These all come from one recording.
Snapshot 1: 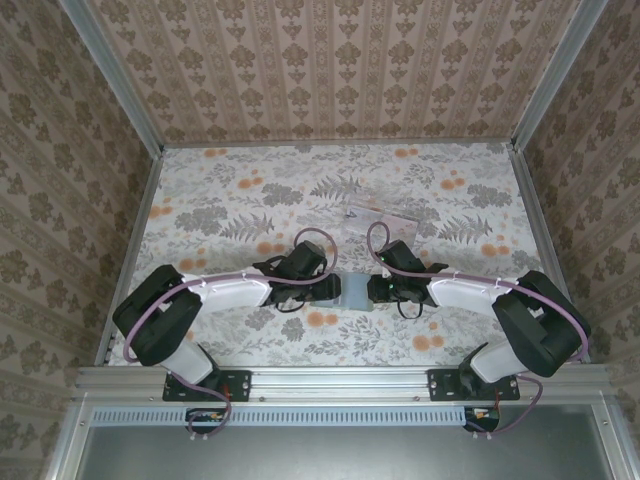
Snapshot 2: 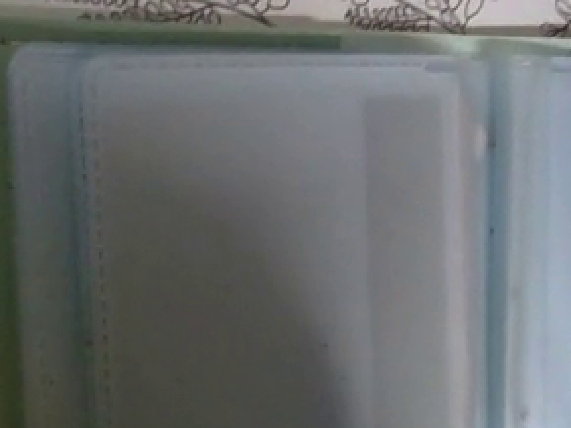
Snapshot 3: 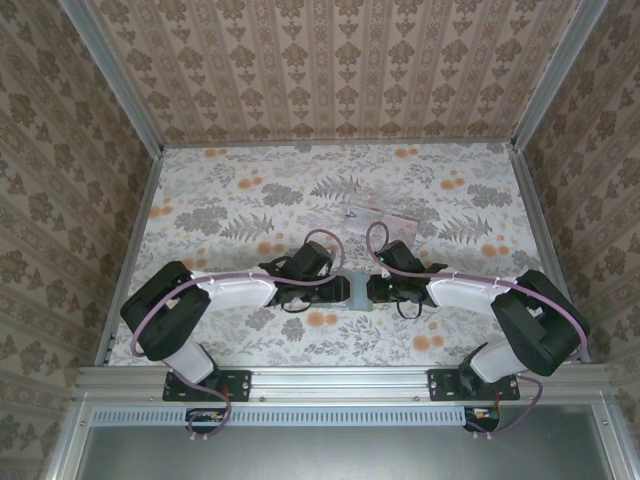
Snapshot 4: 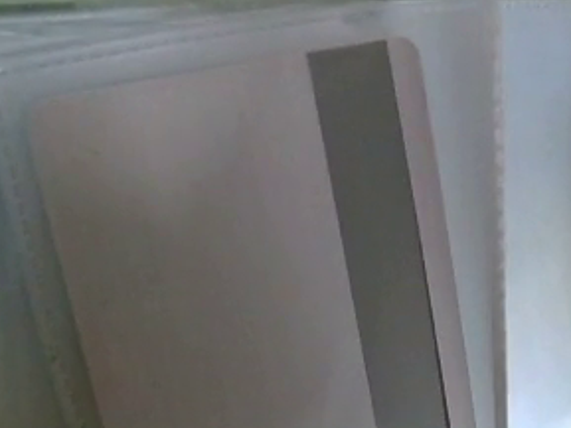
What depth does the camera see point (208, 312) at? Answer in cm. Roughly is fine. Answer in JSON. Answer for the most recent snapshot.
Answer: {"estimate_cm": 10}
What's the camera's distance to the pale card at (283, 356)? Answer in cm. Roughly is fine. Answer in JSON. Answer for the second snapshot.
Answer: {"estimate_cm": 10}
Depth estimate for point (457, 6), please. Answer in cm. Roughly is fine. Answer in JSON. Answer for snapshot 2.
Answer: {"estimate_cm": 12}
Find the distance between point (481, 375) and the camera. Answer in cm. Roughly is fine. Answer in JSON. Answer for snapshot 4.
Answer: {"estimate_cm": 13}
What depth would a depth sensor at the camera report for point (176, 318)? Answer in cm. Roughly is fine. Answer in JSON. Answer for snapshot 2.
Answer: {"estimate_cm": 10}
